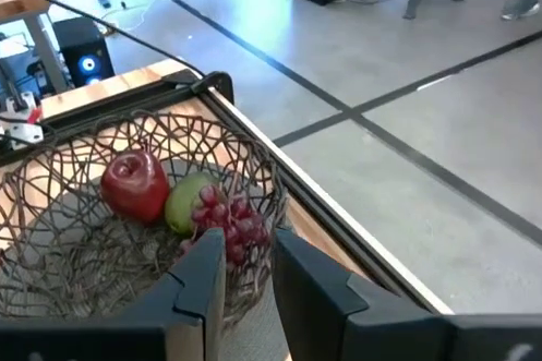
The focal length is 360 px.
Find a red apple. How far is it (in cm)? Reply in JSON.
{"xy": [134, 183], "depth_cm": 39.7}
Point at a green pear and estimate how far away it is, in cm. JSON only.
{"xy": [188, 202], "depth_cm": 39.5}
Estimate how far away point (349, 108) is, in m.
2.063
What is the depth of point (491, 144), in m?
1.730
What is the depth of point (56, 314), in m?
0.385
